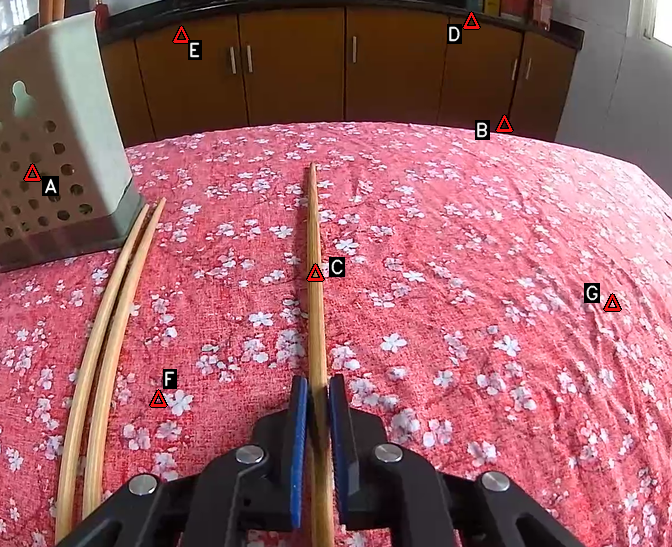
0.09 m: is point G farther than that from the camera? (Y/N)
Y

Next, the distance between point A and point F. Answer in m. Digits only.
0.146

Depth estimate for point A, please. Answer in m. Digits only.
0.131

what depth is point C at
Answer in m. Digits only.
0.165

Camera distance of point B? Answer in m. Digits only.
1.395

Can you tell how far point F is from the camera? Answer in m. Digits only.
0.119

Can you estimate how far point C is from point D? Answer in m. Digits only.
1.444

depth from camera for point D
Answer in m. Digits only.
1.029

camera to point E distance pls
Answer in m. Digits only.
0.895

